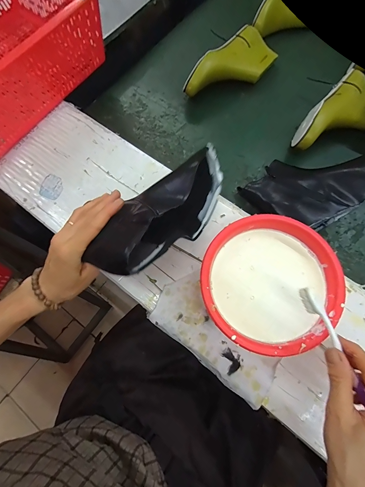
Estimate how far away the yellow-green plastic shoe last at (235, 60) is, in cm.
57.4
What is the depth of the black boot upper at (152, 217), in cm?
35.1
